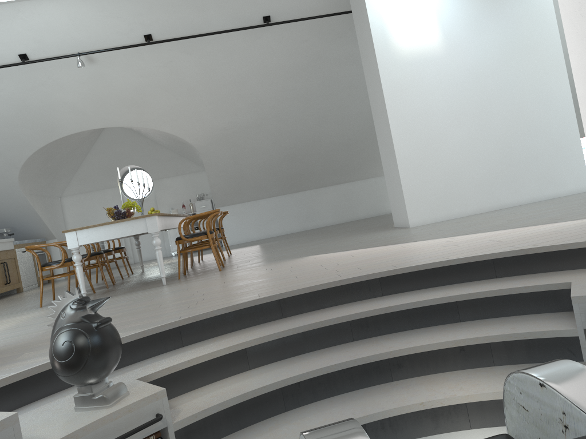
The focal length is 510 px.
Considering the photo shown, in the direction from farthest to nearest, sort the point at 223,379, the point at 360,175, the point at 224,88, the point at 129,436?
1. the point at 360,175
2. the point at 224,88
3. the point at 223,379
4. the point at 129,436

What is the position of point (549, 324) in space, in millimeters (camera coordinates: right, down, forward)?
(1421, 667, 2815)

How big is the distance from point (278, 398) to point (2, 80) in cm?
753

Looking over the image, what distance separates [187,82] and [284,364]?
6.74m

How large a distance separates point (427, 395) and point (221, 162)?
840 cm

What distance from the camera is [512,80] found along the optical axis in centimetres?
704

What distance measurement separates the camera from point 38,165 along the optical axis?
9.91m

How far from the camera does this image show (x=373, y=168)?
11.7m

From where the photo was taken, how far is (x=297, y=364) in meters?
2.98

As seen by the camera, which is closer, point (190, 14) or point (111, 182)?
point (190, 14)

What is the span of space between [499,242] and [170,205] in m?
9.50

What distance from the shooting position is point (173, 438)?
2.43m

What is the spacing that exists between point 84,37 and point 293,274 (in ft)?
18.3

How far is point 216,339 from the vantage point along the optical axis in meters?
3.27

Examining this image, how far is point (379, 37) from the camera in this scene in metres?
6.86

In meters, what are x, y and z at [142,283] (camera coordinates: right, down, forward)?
(-1.90, 1.00, 6.40)

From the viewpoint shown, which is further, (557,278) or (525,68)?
(525,68)

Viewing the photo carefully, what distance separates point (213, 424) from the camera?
256 centimetres

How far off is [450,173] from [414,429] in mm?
4887

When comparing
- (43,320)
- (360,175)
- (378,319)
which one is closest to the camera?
(378,319)

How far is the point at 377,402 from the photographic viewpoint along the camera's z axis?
2.64 meters

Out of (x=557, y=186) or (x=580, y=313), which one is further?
(x=557, y=186)

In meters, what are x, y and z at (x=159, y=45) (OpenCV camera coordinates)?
(-2.13, -2.54, 8.10)
